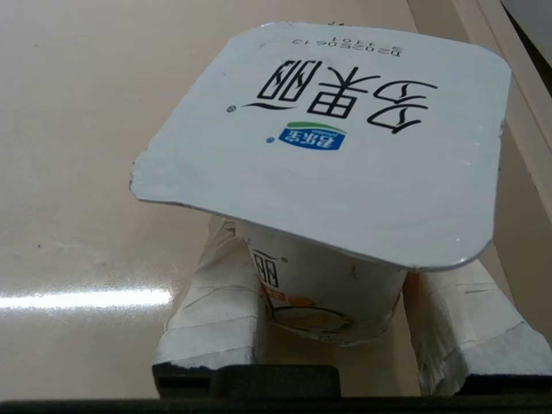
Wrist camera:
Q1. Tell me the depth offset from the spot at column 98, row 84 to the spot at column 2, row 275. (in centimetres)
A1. -3.3 cm.

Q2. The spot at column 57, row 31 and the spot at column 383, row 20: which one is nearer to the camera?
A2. The spot at column 57, row 31.

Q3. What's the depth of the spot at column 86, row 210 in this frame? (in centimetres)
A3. 12.7 cm.

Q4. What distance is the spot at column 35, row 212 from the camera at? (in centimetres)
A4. 12.3 cm.

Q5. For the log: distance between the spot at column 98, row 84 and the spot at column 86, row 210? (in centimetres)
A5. 5.3 cm.

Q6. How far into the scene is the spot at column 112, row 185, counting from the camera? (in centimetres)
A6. 13.3 cm.

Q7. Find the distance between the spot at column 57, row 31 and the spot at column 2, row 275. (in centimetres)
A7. 10.2 cm.

